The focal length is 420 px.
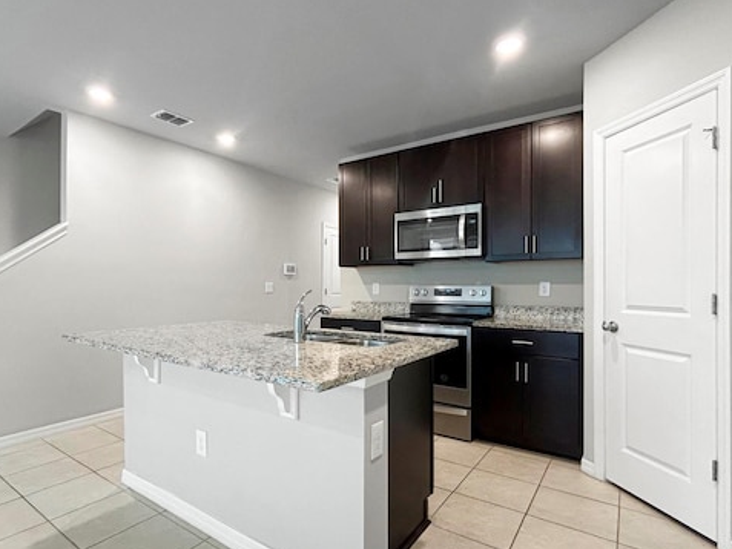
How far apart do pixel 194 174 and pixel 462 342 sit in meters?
3.08

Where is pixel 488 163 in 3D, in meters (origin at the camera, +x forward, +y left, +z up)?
(3.61, -0.97, 0.89)

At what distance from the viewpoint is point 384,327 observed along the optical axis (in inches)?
142

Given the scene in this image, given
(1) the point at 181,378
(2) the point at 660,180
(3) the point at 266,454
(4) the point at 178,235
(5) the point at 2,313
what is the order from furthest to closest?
1. (4) the point at 178,235
2. (5) the point at 2,313
3. (2) the point at 660,180
4. (1) the point at 181,378
5. (3) the point at 266,454

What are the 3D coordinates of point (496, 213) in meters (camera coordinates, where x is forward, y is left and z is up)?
(3.53, -1.01, 0.47)

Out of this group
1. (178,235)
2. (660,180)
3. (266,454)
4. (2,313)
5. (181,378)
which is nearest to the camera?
(266,454)

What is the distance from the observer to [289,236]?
5462 millimetres

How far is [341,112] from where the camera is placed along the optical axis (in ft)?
11.3

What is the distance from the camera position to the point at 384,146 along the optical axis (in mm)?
4309

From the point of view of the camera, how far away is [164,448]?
207 cm

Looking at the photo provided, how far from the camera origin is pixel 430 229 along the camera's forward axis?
12.6 feet

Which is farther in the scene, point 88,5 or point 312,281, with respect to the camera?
point 312,281

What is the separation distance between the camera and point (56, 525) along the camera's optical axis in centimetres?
185

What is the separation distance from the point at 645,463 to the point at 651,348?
62cm

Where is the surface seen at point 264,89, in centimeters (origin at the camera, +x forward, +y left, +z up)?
(300, 74, 130)

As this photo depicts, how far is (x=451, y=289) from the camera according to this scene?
4.00m

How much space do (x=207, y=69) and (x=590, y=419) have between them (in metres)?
3.27

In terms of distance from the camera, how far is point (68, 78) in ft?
8.83

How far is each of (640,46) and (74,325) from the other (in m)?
4.22

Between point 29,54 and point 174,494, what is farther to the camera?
point 29,54

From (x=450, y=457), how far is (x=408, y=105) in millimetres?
2620

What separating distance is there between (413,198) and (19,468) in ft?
11.9
